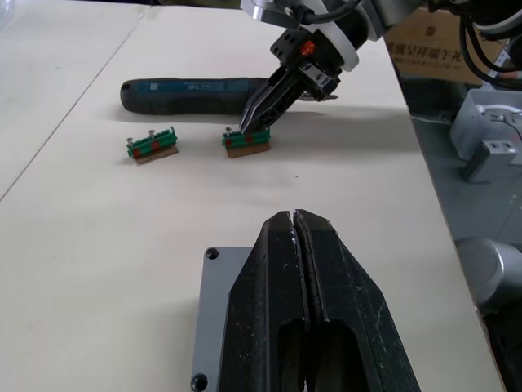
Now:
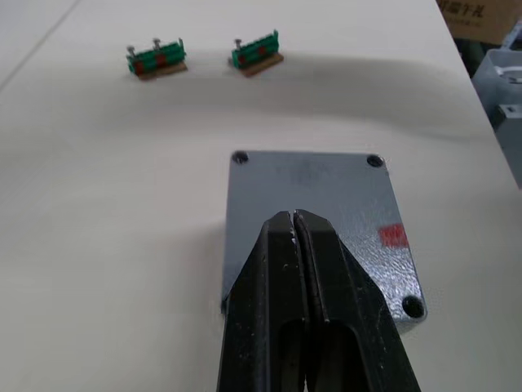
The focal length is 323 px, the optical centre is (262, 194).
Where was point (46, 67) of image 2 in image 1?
[57, 153]
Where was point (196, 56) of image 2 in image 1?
[187, 139]
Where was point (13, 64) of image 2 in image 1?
[28, 151]
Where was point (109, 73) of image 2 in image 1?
[111, 158]
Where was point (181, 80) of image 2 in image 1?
[173, 162]
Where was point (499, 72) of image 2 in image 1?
[481, 110]
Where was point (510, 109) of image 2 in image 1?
[493, 145]
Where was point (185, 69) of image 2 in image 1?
[177, 152]
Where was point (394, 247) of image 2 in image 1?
hidden
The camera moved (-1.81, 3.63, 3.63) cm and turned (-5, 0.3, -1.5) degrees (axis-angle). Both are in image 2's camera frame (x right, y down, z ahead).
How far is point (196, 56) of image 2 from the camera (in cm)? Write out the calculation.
Match in image 1: (187, 139)
Lens distortion: small
Corrected for the turn = (187, 139) rotated by (5, -0.3, 1.5) degrees = (186, 107)
Shift in y = 107 - 56 = 51 px
Pixels from centre = 107 - 194 = -87 px
Depth = (focal length · move down - pixels from centre · move ahead) / shift = (323 · 3.63 - (-87) · 3.63) / 51 = (1172.49 - (-315.81)) / 51 = 1488.3 / 51 = 29.2 cm
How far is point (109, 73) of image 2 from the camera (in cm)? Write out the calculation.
Match in image 1: (111, 158)
Lens distortion: small
Corrected for the turn = (111, 158) rotated by (5, -0.3, 1.5) degrees = (108, 125)
Shift in y = 125 - 73 = 52 px
Pixels from centre = 125 - 194 = -69 px
Depth = (focal length · move down - pixels from centre · move ahead) / shift = (323 · 3.63 - (-69) · 3.63) / 52 = (1172.49 - (-250.47)) / 52 = 1422.96 / 52 = 27.4 cm
